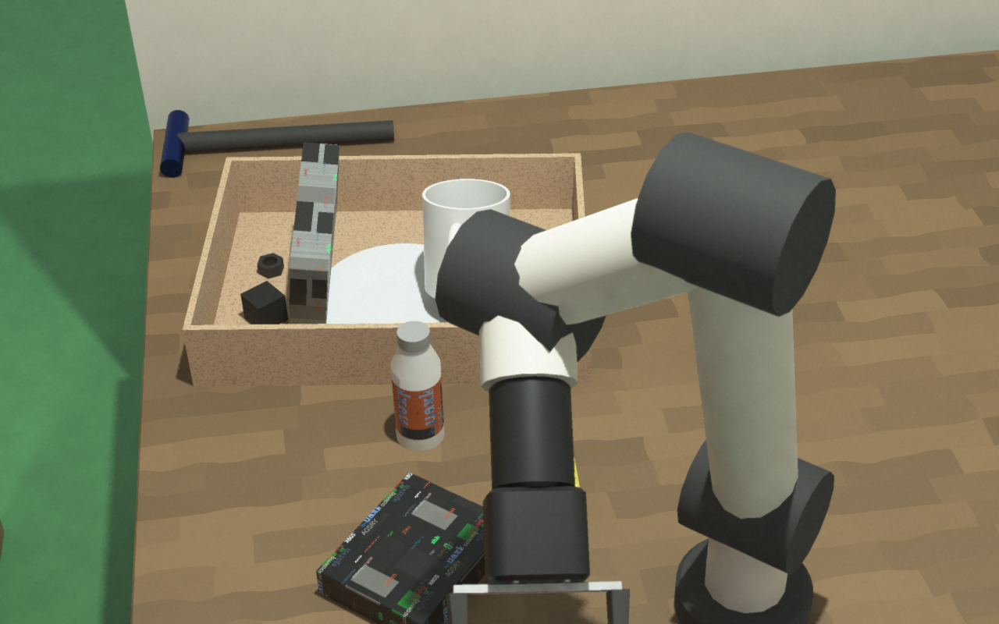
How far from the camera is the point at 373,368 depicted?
150.1 cm

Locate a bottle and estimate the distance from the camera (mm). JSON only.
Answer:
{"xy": [417, 388], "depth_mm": 1390}

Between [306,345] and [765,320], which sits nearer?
[765,320]

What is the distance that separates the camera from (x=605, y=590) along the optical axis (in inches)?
39.71

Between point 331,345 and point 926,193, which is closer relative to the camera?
point 331,345

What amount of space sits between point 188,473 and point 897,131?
97.0 cm

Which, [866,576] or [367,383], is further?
[367,383]

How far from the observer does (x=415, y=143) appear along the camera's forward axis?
1851 mm

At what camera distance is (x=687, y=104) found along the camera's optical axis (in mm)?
1908

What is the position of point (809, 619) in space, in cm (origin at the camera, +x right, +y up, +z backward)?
(26.4, -26.2, -127.9)

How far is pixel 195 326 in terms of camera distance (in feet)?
4.83

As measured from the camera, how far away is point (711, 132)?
6.099 feet

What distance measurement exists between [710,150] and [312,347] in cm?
66.8

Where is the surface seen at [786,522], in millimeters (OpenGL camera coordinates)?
(219, -160, -1148)

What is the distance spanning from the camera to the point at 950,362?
1526 millimetres

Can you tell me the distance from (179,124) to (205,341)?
461 mm

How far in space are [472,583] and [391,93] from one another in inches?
33.26

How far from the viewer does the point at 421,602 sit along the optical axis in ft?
4.14

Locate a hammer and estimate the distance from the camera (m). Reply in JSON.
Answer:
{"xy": [260, 138], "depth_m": 1.829}
